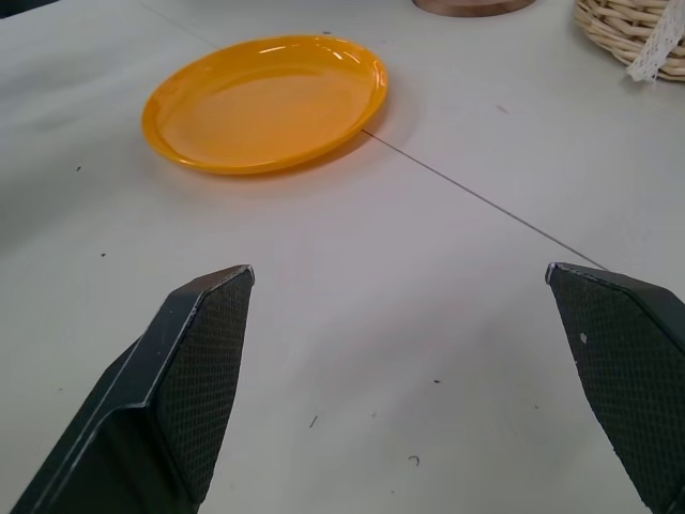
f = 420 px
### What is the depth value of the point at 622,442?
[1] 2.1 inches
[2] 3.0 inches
[2] 3.0 inches

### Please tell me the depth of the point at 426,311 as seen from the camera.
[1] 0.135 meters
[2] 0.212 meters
[2] 0.212 meters

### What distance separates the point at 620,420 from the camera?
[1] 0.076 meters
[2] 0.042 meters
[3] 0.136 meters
[1] 0.076 meters

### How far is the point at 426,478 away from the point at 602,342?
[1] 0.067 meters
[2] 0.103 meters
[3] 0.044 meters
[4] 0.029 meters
[2] 0.103 meters

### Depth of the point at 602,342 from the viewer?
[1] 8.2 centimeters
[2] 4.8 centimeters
[1] 8.2 centimeters

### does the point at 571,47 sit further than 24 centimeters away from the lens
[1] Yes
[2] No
[1] Yes

